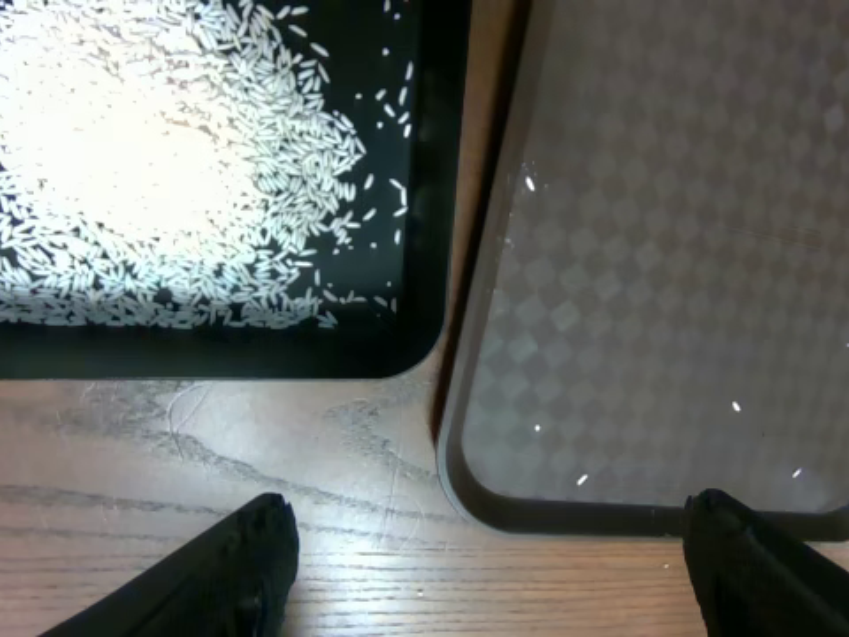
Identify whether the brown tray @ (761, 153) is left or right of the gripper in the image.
Right.
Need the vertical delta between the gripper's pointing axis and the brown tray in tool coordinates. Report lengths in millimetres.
23 mm up.
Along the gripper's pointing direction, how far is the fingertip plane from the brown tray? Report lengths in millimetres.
215 mm.
